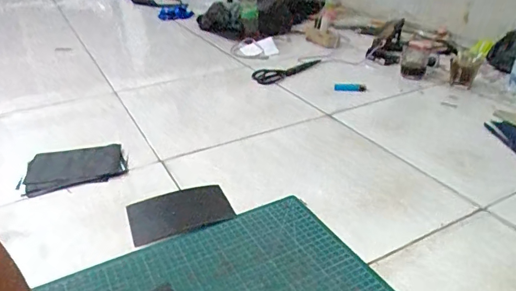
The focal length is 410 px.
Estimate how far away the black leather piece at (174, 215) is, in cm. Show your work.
Opposite edges: (129, 226), (226, 197)
Real span ≈ 16.2 cm
Span in the image = √((226 - 129)² + (226 - 197)²) = 101 px
Distance from the camera = focal length × real span / span in the image = 410 × 16.2 / 101 = 65.8 cm
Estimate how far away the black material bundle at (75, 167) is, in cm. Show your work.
Opposite edges: (22, 182), (125, 160)
Real span ≈ 19.7 cm
Span in the image = √((125 - 22)² + (182 - 160)²) = 105 px
Distance from the camera = focal length × real span / span in the image = 410 × 19.7 / 105 = 76.9 cm
